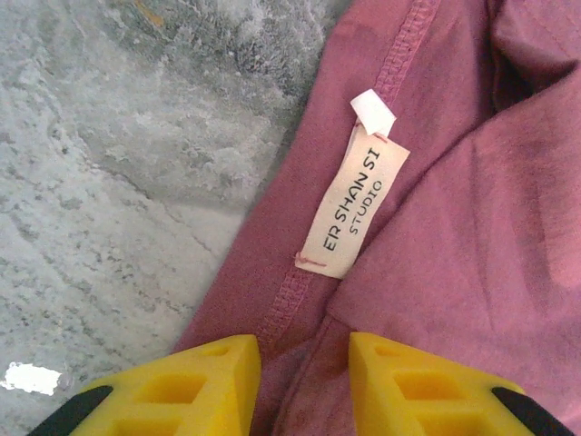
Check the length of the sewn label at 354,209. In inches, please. 1.6 inches
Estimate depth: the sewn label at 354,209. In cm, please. 9.4 centimetres
